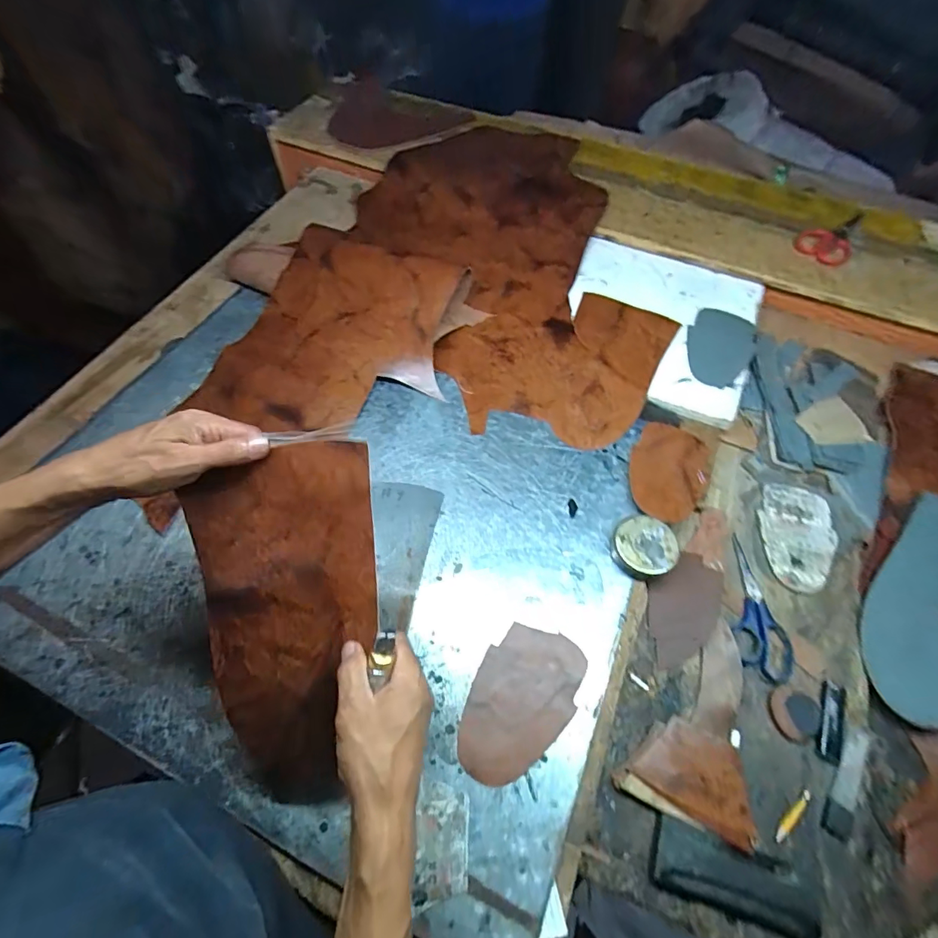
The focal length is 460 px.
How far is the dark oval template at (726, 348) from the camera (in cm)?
73.1
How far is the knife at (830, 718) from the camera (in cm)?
50.4
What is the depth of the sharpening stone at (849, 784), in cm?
47.6
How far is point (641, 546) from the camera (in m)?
0.554
